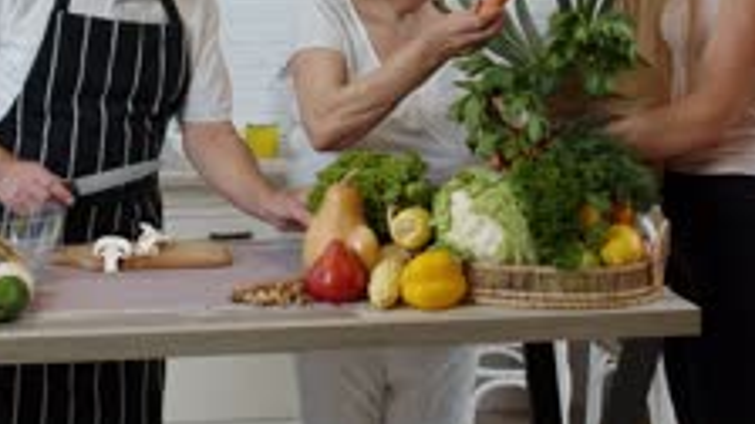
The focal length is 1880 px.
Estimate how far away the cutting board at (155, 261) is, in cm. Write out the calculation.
Opposite edges: (52, 257), (232, 254)
True size ≈ 27.8 cm
Size in the image = √((232 − 52)² + (257 − 254)²) = 180 px
Distance from the camera = focal length × true size ÷ size in the image = 1880 × 27.8 ÷ 180 = 290.4 cm
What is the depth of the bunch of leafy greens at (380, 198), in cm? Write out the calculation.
Opposite edges: (306, 195), (433, 194)
True size ≈ 18.8 cm
Size in the image = √((433 − 306)² + (195 − 194)²) = 127 px
Distance from the camera = focal length × true size ÷ size in the image = 1880 × 18.8 ÷ 127 = 278.3 cm
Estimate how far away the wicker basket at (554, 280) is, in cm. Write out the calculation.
Opposite edges: (472, 300), (665, 258)
True size ≈ 27.6 cm
Size in the image = √((665 − 472)² + (300 − 258)²) = 198 px
Distance from the camera = focal length × true size ÷ size in the image = 1880 × 27.6 ÷ 198 = 262.1 cm
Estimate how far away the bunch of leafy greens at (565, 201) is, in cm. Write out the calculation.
Opposite edges: (534, 253), (655, 175)
True size ≈ 20.1 cm
Size in the image = √((655 − 534)² + (253 − 175)²) = 144 px
Distance from the camera = focal length × true size ÷ size in the image = 1880 × 20.1 ÷ 144 = 262.4 cm
